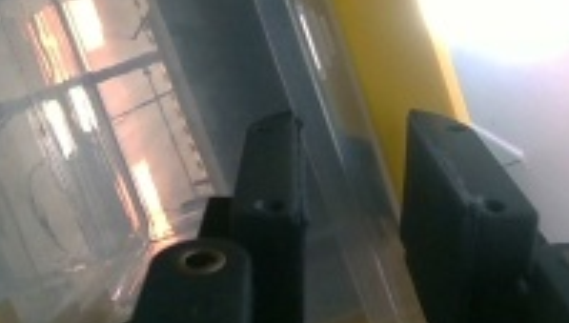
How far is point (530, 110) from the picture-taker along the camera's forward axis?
180.1cm

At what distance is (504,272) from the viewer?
0.072 m

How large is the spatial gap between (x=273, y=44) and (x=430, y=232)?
0.111 ft

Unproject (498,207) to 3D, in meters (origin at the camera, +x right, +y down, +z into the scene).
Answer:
(0.025, 0.005, 0.072)

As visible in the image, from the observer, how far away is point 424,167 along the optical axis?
0.084 m

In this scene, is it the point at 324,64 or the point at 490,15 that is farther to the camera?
the point at 490,15

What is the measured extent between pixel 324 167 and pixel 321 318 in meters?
0.027

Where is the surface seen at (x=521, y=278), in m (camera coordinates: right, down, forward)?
(0.028, 0.014, 0.072)

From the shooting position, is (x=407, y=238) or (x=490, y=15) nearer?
(x=407, y=238)

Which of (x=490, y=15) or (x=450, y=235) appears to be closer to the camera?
(x=450, y=235)

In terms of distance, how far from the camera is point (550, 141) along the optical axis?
1840 mm

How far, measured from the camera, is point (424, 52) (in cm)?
8.8

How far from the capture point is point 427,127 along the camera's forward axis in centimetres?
8.6

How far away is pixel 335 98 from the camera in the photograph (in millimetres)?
90

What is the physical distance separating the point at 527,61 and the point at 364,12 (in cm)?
181.4

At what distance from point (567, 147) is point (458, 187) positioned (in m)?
1.951

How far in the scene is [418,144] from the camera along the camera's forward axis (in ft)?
0.280
